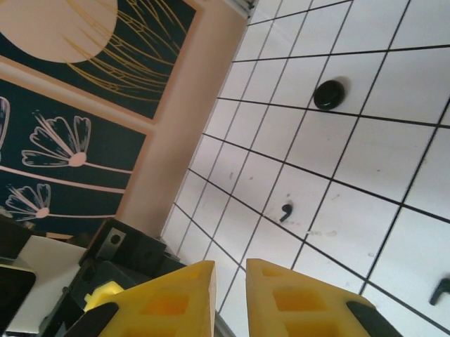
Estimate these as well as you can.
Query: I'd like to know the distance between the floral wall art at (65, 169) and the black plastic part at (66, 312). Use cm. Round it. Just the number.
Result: 58
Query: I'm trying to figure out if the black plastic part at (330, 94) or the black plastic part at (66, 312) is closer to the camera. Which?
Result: black plastic part at (66, 312)
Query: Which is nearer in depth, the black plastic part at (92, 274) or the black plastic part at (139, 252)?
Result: black plastic part at (92, 274)
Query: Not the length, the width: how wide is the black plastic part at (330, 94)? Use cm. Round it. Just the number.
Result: 5
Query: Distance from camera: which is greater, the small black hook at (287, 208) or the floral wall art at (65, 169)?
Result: floral wall art
